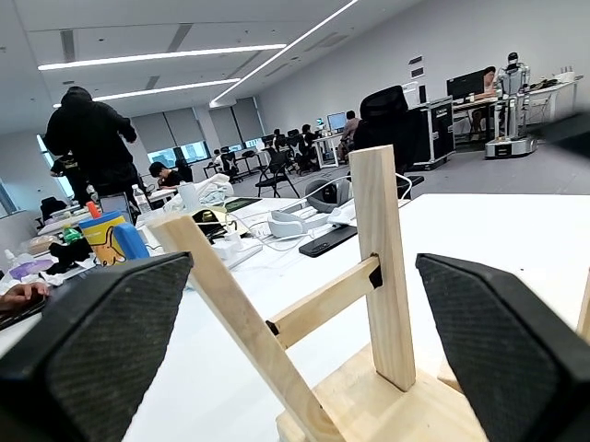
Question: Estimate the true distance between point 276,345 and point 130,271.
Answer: 0.135 meters

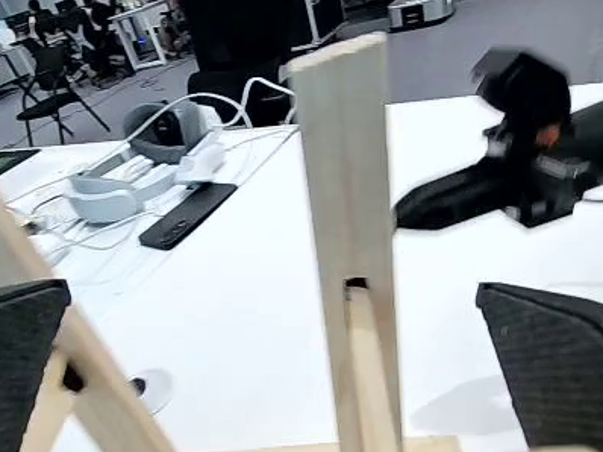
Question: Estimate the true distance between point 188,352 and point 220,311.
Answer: 0.056 meters

